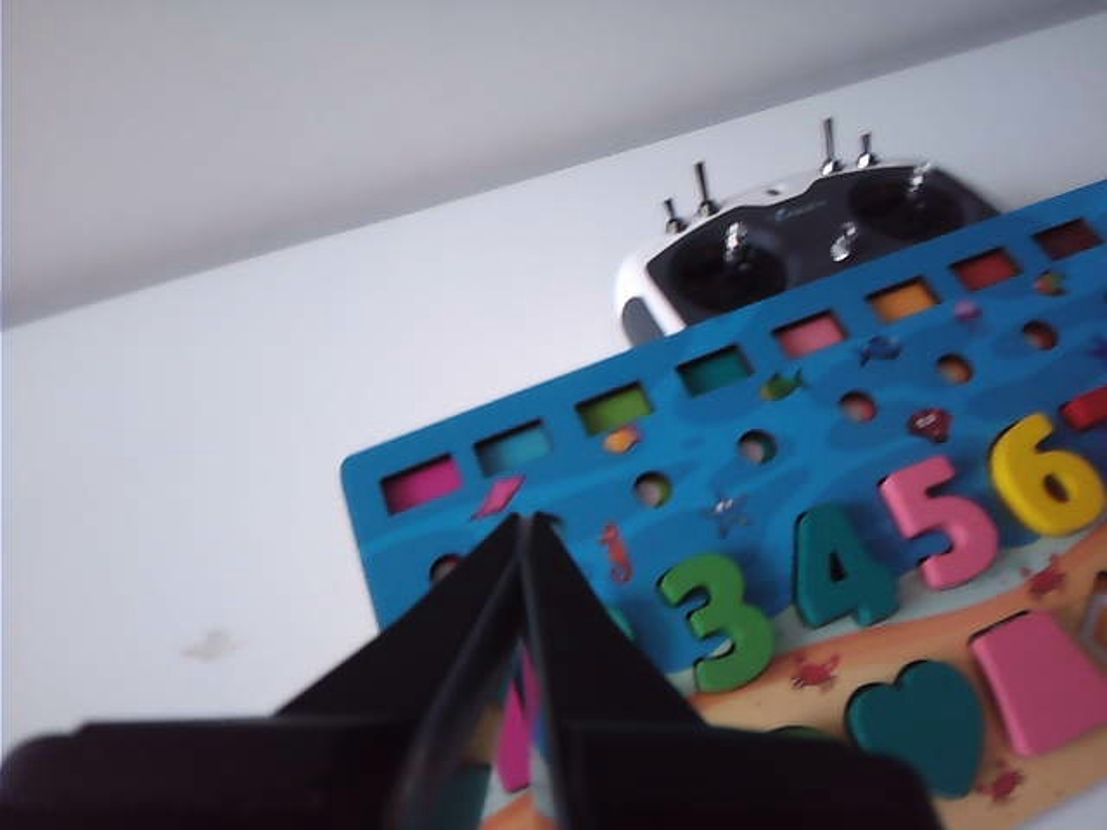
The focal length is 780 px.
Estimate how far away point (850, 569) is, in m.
0.225
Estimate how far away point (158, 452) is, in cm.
37.3
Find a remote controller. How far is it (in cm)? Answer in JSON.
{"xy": [786, 242], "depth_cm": 31.9}
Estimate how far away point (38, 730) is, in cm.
27.9
